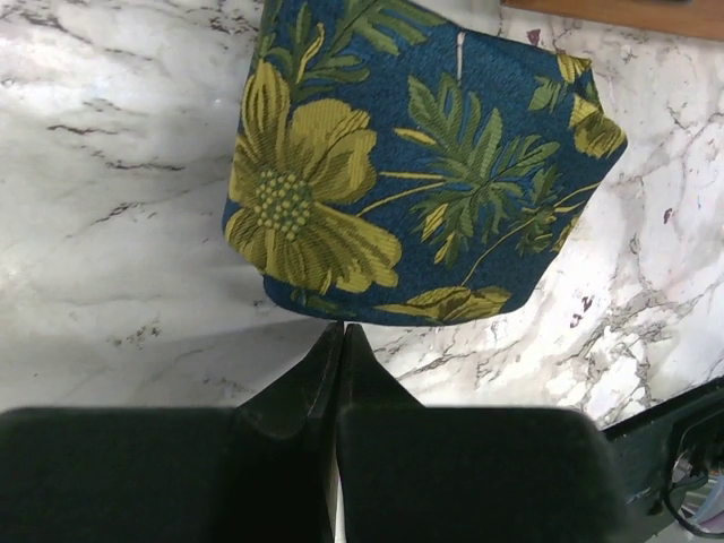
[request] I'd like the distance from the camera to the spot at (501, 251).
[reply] 9.9 centimeters
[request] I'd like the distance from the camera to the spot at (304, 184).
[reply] 8.5 centimeters
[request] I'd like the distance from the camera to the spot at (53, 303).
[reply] 11.0 centimeters
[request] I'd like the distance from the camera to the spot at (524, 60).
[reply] 7.9 centimeters
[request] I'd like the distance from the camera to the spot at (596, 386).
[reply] 26.8 centimeters
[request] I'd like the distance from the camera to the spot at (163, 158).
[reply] 11.4 centimeters
